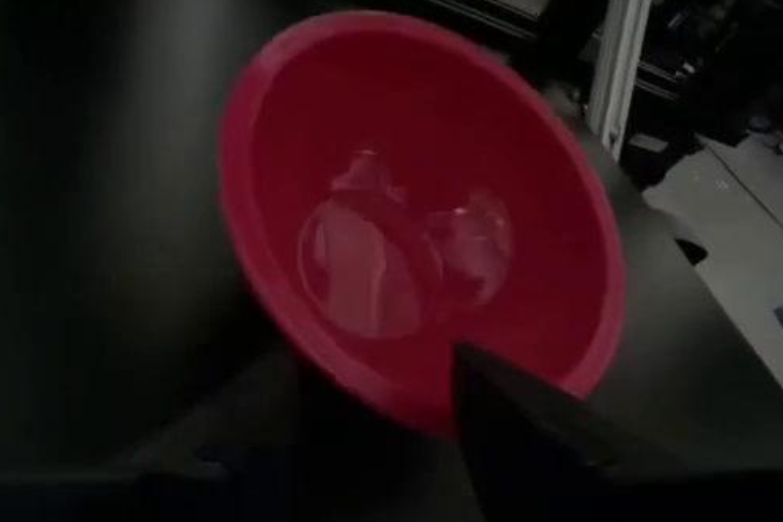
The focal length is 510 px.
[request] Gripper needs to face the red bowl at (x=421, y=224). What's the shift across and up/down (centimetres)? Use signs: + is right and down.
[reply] (1.8, -1.3)
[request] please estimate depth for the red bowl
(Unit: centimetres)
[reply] 17.7
